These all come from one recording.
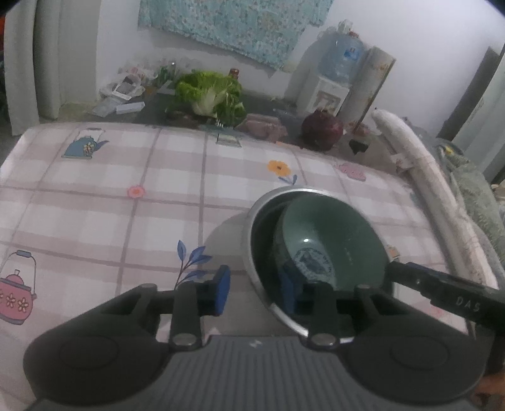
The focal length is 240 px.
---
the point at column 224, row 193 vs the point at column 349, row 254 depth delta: 45 millimetres
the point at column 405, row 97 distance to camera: 1670 millimetres
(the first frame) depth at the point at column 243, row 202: 283 millimetres
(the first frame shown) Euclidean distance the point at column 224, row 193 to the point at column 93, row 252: 165 millimetres
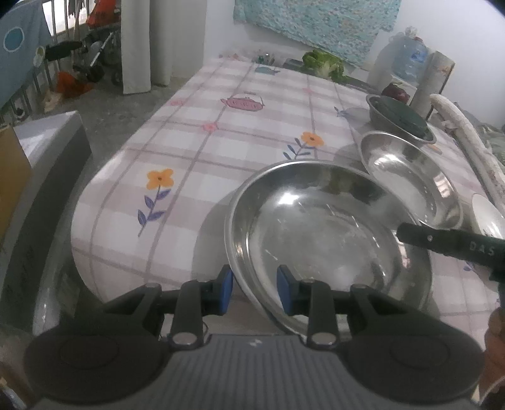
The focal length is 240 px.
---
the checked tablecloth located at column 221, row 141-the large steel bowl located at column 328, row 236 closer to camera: the large steel bowl
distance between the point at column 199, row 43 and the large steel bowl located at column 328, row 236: 1783 millimetres
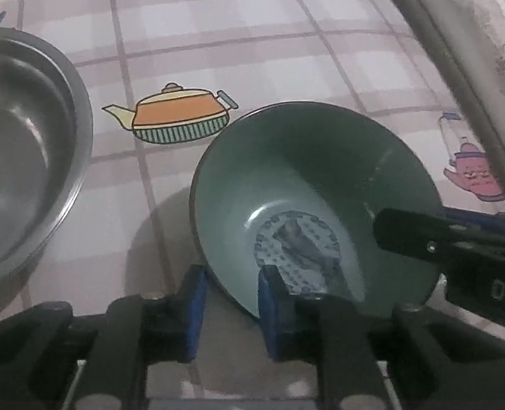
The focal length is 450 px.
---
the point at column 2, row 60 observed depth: 224 millimetres
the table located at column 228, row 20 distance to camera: 317 millimetres
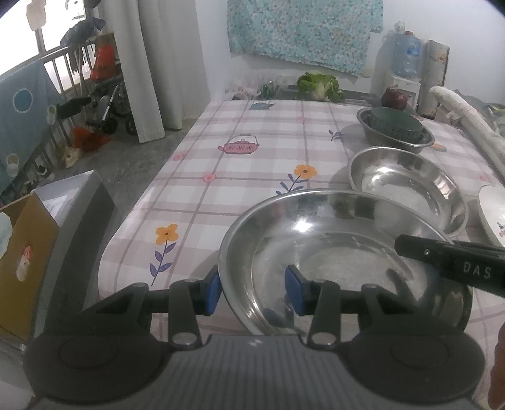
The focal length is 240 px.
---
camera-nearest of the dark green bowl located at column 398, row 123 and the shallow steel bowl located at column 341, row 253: the shallow steel bowl
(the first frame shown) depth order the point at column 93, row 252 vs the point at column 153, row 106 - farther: the point at column 153, row 106
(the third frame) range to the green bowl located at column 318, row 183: 223 millimetres
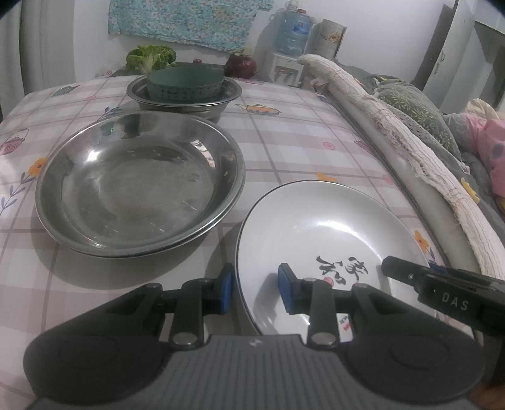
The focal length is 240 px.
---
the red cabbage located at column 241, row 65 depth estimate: 583 millimetres
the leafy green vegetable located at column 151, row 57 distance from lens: 524 millimetres
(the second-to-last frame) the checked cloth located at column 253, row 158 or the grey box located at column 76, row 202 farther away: the grey box
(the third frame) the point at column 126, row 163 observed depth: 247 millimetres
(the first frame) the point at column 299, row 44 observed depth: 1474 millimetres
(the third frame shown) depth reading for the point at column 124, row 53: 287 millimetres
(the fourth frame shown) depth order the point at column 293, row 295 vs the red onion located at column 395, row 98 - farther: the red onion located at column 395, row 98
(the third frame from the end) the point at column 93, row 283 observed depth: 213 millimetres
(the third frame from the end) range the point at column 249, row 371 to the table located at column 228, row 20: 246 millimetres
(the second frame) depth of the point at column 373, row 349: 50 millimetres
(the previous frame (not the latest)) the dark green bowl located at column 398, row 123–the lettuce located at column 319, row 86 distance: 425 millimetres
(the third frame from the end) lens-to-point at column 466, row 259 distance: 134 millimetres
